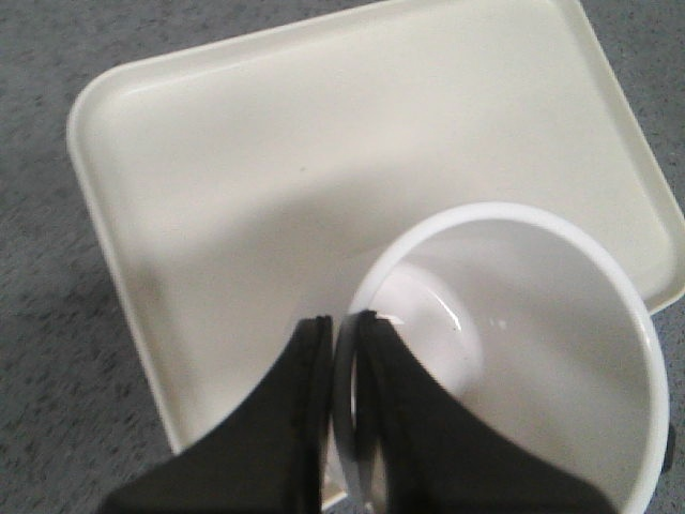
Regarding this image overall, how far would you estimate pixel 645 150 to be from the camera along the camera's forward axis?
320mm

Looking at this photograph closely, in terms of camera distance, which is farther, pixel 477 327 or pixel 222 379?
pixel 222 379

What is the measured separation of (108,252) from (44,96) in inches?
3.32

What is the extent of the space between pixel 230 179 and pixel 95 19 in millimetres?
104

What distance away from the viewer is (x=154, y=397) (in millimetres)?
231

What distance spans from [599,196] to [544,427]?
0.191 metres

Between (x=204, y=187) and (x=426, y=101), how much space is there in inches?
5.25

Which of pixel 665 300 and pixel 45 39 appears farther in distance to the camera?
pixel 665 300

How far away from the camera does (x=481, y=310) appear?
7.54 inches

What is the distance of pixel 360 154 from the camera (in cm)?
28.1

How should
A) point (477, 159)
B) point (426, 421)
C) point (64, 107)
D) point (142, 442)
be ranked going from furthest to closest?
point (477, 159), point (64, 107), point (142, 442), point (426, 421)

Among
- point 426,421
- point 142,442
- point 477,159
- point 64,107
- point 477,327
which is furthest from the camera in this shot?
point 477,159

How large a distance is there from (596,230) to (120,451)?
0.898ft

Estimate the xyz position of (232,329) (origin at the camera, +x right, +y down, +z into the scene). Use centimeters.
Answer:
(-5.1, 4.5, 24.4)

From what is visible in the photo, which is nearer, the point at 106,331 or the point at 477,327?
the point at 477,327

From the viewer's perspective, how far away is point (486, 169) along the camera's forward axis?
0.299m

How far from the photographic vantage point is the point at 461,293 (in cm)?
19.3

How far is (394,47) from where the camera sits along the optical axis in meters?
0.301

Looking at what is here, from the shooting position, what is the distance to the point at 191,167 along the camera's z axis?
0.256m

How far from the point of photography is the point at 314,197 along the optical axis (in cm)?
26.9

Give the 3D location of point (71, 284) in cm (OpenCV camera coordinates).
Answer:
(-12.0, 2.3, 23.3)

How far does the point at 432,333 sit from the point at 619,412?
0.065 metres

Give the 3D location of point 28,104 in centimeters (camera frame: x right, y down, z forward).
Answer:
(-14.6, -6.0, 24.5)
